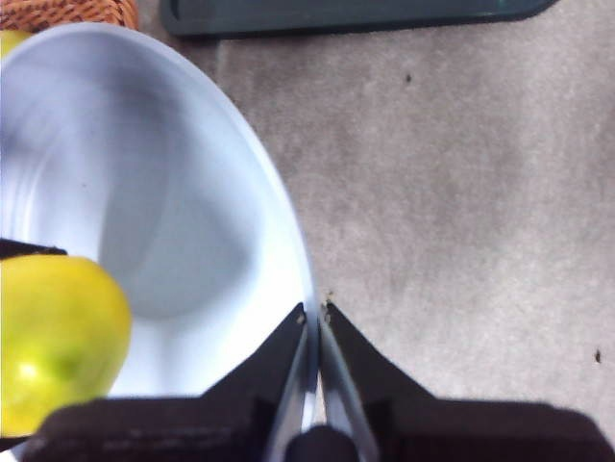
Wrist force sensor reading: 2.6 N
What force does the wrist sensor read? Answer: The wrist force sensor reads 2.6 N.
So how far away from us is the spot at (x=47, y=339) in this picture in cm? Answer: about 13.8 centimetres
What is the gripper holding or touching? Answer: The gripper's fingers are at the rim of the white bowl.
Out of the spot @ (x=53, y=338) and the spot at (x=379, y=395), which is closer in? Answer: the spot at (x=379, y=395)
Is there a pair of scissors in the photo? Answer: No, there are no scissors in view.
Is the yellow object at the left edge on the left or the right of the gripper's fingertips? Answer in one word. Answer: Left.
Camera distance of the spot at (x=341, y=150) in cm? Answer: about 26.1 centimetres
